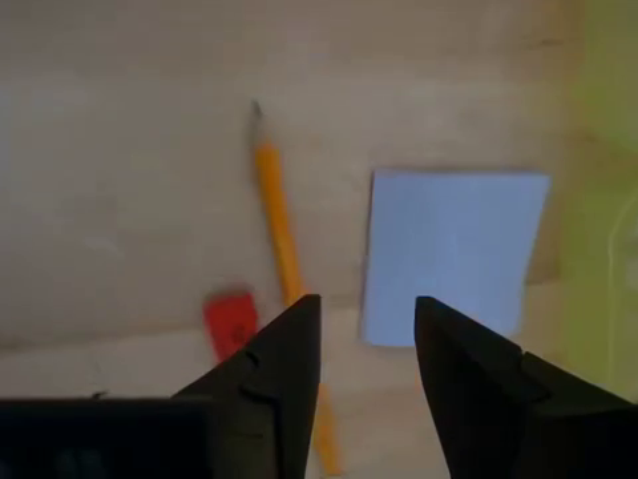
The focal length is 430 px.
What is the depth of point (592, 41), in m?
0.174
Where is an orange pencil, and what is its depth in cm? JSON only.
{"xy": [283, 246], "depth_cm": 16.4}
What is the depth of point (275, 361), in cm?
6.9
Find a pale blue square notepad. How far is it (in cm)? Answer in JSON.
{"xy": [452, 250], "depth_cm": 18.6}
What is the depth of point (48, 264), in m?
0.146
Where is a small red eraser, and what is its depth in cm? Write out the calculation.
Pixel: (230, 326)
Endpoints: (207, 330), (258, 314)
Size in pixels = √((258 - 207)² + (330 - 314)²) = 53 px
Physical size ≈ 2.0 cm
Depth = focal length × physical size / size in pixels = 430 × 2.0 / 53 = 16.2 cm
